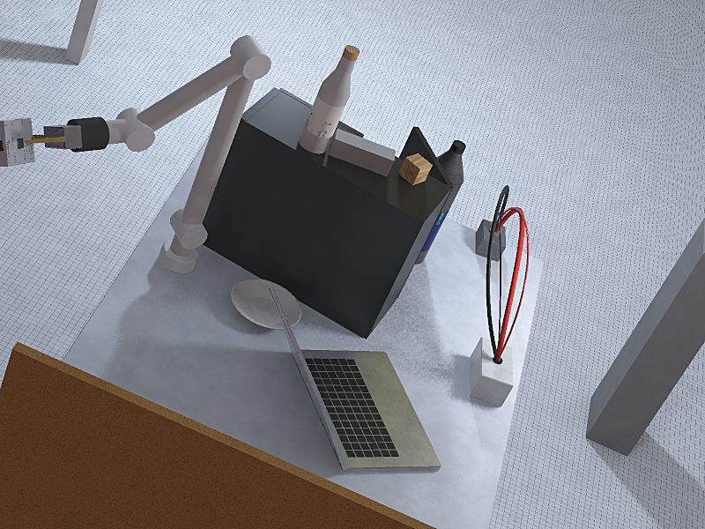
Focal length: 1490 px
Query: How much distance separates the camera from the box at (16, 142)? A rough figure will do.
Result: ~2.6 metres.
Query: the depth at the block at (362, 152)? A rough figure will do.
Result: ~3.0 metres.
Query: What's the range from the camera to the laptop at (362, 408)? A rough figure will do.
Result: ~2.9 metres.
